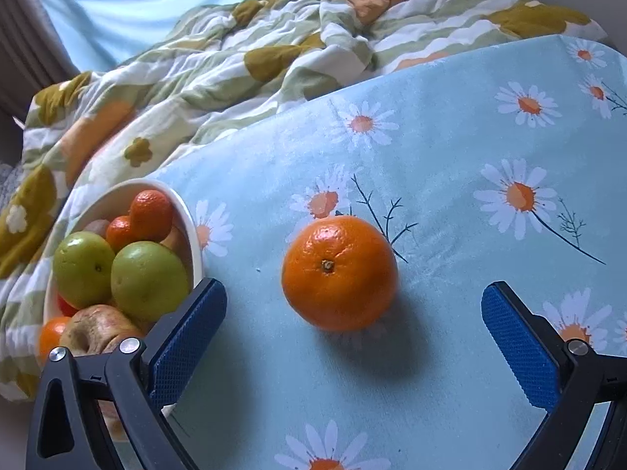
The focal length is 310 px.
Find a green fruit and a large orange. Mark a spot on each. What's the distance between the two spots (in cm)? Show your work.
Green fruit: at (148, 274), depth ≈ 13.9 cm
Large orange: at (339, 274), depth ≈ 13.0 cm
Offset across the image ≈ 11.1 cm
Depth offset = 13.9 − 13.0 = 0.9 cm
Straight-line distance = √(offset across the image² + depth offset²) = √(11.1² + 0.9²) = 11.1 cm
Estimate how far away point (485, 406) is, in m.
0.120
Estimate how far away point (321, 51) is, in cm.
48.2
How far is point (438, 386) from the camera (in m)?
0.132
